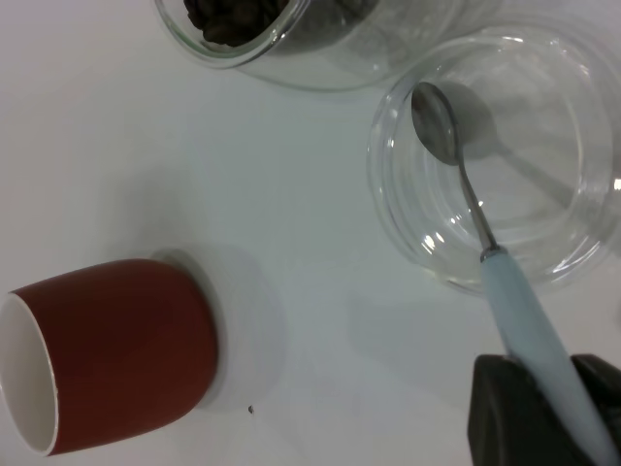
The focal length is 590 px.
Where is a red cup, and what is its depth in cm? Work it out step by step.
Position in the image: (109, 349)
Edges: (84, 269), (128, 437)
Size in the image = sqrt((128 - 84)^2 + (437 - 269)^2) = 174 px
True size: about 8.9 cm
Depth = focal length * true size / size in the image = 590 * 8.9 / 174 = 30.2 cm
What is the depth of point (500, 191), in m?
0.203
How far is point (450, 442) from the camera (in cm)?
23.0
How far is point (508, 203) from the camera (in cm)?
20.1
